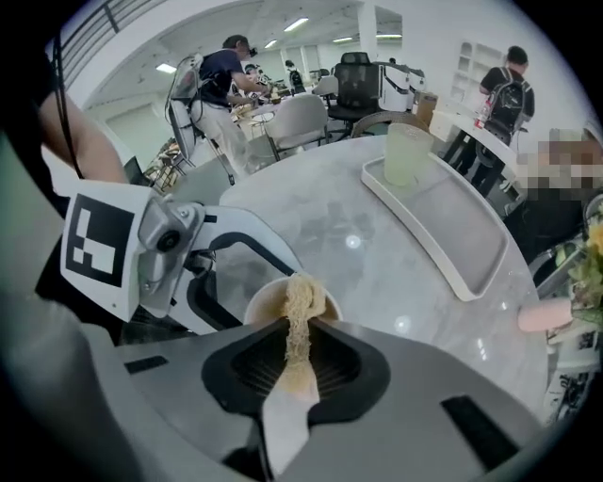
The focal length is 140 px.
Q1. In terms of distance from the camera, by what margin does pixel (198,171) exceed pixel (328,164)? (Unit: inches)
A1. 64.9 in.

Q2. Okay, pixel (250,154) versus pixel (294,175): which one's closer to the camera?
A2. Pixel (294,175).

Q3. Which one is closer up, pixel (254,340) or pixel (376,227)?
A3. Pixel (254,340).

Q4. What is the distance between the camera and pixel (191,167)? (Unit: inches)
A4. 84.5 in.

